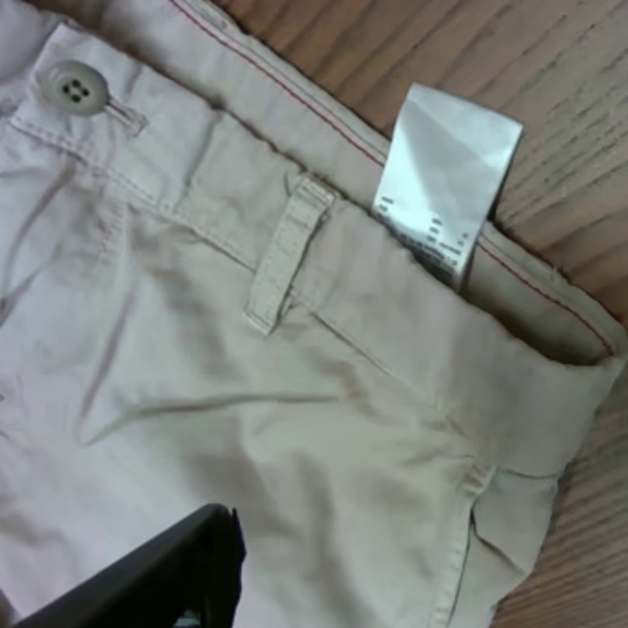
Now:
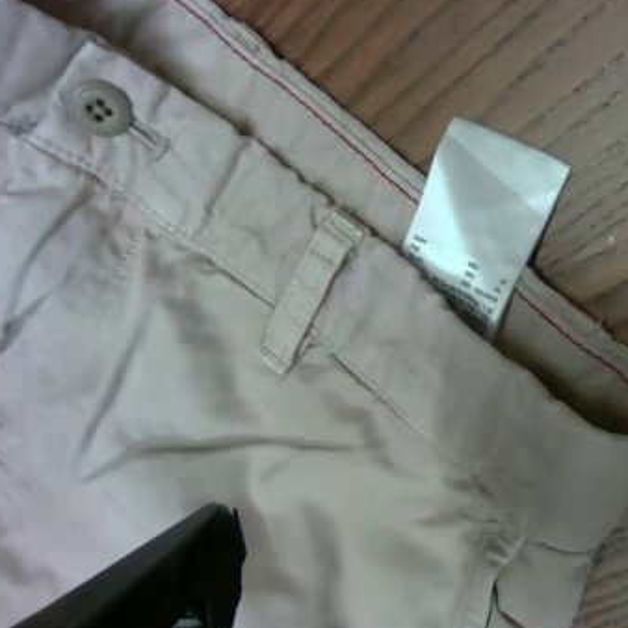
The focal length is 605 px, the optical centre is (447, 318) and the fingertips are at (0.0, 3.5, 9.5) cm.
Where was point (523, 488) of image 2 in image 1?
[491, 422]
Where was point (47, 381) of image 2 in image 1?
[44, 353]
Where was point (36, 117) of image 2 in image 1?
[15, 100]
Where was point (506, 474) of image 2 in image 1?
[476, 411]
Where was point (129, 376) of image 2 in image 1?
[122, 343]
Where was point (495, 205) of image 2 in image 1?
[454, 164]
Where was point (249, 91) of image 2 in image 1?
[219, 67]
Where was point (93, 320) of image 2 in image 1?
[84, 293]
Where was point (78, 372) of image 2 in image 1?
[74, 343]
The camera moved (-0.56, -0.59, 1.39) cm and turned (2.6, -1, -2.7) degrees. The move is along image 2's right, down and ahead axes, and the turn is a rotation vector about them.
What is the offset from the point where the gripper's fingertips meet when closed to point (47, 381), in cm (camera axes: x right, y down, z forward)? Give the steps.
In image 1: (44, 353)
Lens distortion: small
Without the rotation = (44, 353) rotated by (-2.6, 1, 2.7) degrees = (56, 361)
Shift in y = 361 − 381 = -20 px
Pixels from centre = 361 − 318 = 43 px
Depth = (focal length × move down − pixels from centre × move ahead) ÷ shift = (605 × (-0.59) − 43 × 1.39) ÷ (-20) = (-356.95 − 59.77) ÷ (-20) = -416.72 ÷ (-20) = 20.8 cm
Right of the camera ≈ -13.9 cm
Down from the camera ≈ 2.2 cm
Offset = (right, down, depth) − fingertips = (-13.9, 2.2, 20.8) − (0.0, 3.5, 9.5) = (-13.9, -1.3, 11.3) cm
Between the fingers? no
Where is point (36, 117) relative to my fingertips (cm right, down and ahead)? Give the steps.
In image 1: (15, 100)
Lens distortion: small, but there's too little parallax to triangulate reliably
Depth ≈ 18.1 cm
Right of the camera ≈ -12.5 cm
Down from the camera ≈ -6.1 cm
Offset = (right, down, depth) − fingertips = (-12.5, -6.1, 18.1) − (0.0, 3.5, 9.5) = (-12.5, -9.6, 8.6) cm
Between the fingers? no
